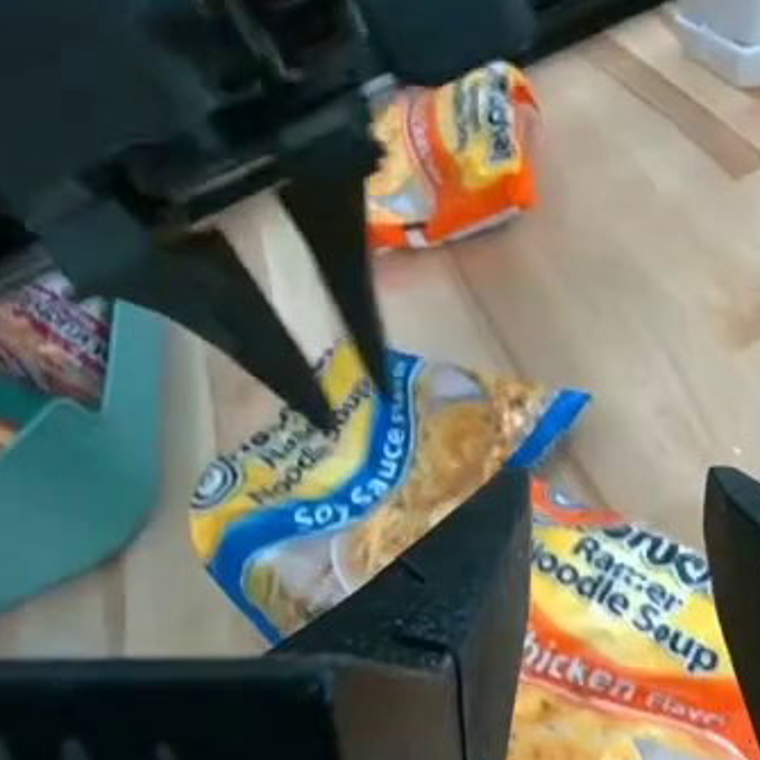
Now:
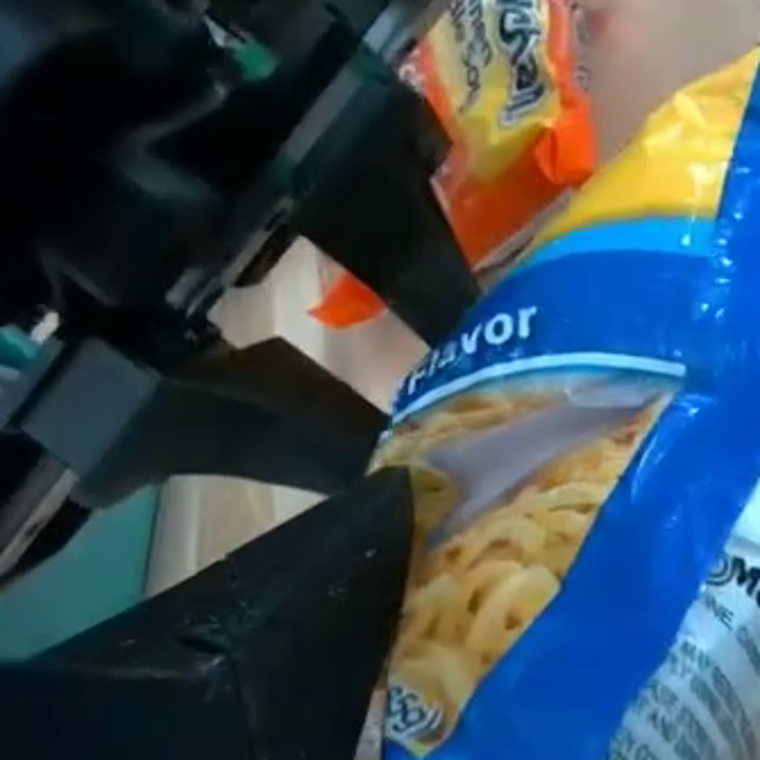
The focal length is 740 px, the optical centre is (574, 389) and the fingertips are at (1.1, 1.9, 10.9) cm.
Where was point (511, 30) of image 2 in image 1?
[496, 119]
